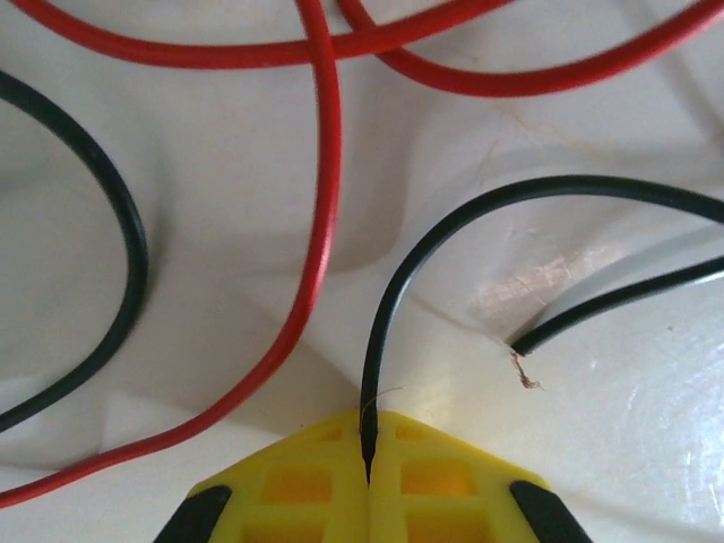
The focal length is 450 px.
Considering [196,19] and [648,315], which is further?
[648,315]

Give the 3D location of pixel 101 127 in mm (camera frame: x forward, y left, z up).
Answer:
(71, 42, 23)

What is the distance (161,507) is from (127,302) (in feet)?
0.17

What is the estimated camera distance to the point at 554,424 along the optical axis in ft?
0.31

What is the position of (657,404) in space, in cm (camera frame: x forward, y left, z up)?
(9.4, -6.3, -2.9)

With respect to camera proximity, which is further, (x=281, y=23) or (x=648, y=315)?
(x=648, y=315)

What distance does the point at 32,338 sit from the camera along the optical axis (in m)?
0.08

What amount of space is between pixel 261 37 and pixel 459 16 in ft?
0.10

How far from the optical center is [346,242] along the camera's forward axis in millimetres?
79

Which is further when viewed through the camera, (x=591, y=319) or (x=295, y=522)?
(x=591, y=319)

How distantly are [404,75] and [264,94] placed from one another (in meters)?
0.02

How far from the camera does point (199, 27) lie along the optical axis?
6.6 cm

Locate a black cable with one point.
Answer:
(389,306)

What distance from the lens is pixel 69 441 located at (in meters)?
0.09

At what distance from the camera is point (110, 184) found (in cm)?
7.3

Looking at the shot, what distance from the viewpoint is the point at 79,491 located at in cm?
9.7

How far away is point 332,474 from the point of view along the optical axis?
0.07 metres
